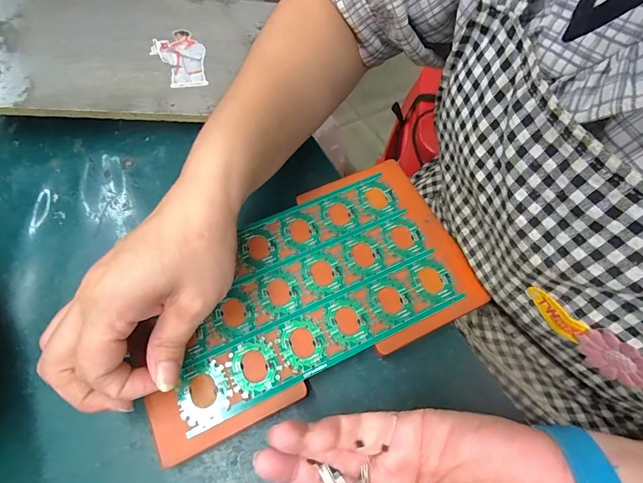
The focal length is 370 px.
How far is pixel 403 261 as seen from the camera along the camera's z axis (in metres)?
0.28

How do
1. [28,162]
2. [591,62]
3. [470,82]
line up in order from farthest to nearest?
[28,162] → [470,82] → [591,62]

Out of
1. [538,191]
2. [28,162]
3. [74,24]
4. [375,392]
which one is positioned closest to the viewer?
[538,191]

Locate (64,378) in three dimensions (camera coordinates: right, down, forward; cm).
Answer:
(-13.5, 7.2, 19.7)

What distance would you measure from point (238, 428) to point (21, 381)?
153mm

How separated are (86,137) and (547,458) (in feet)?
1.33

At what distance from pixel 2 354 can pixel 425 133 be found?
697 millimetres

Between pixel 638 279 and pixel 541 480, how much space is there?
0.309ft

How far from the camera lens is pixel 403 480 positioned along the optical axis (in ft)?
0.61

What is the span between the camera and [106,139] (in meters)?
0.34

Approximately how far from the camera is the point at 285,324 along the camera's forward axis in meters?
0.26

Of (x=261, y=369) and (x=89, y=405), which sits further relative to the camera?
(x=261, y=369)

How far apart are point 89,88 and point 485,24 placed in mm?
323

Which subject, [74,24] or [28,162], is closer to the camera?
[28,162]

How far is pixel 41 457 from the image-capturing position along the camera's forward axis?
232 millimetres

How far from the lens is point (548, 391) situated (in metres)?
0.28

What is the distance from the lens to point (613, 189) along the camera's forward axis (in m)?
0.16

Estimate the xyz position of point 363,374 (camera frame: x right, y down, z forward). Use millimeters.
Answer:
(29, 91, 256)

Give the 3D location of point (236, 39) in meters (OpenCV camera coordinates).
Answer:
(-0.091, -0.216, 0.401)

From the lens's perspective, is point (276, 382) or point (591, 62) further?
point (276, 382)

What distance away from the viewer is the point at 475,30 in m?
0.22

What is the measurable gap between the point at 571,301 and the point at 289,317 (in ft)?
0.55

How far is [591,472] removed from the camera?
0.500ft
